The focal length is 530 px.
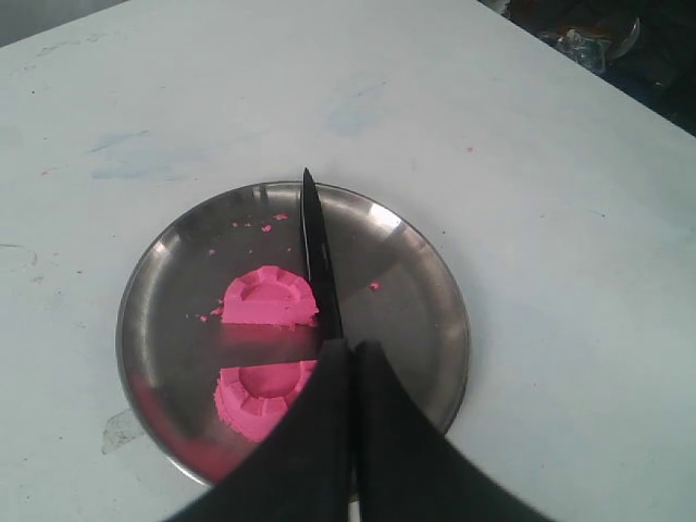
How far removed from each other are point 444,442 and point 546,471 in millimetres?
356

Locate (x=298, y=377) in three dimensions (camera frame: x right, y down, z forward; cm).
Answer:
(-3.2, 9.4, 35.6)

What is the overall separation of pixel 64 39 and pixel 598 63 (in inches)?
72.02

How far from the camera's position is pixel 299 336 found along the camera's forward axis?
410 mm

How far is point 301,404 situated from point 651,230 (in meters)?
0.552

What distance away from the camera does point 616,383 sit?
0.432 m

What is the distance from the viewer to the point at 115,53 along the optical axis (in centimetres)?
56.6

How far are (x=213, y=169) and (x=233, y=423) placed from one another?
9.48 inches

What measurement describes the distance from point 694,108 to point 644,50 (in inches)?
46.58

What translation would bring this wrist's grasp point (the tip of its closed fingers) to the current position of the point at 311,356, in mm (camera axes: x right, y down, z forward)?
(-28, 58, 283)

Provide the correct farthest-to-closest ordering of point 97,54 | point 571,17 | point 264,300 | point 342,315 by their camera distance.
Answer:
point 571,17
point 97,54
point 342,315
point 264,300

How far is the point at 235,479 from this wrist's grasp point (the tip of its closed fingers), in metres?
0.054

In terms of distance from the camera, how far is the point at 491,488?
0.066 m

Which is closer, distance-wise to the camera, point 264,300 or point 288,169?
point 264,300

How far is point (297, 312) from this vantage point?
15.66 inches

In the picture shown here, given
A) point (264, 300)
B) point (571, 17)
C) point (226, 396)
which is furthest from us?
point (571, 17)

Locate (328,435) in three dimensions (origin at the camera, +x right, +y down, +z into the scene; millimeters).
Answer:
(-3, 29, 79)

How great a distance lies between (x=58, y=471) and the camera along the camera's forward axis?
1.095 feet

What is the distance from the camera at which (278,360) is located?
39.6cm

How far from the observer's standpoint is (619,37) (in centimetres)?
201.2

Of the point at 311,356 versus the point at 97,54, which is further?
the point at 97,54

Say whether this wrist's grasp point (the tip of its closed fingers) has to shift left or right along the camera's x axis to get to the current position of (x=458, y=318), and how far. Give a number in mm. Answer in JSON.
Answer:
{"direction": "right", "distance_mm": 89}

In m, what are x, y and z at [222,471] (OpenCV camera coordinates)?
(-0.078, 0.148, 0.340)

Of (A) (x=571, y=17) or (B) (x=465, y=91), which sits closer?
(B) (x=465, y=91)

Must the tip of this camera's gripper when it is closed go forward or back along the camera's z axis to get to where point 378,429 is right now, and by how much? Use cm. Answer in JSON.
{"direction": "back", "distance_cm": 3.9}

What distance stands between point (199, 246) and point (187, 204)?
0.048 metres

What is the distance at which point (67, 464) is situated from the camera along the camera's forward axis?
33.7 centimetres
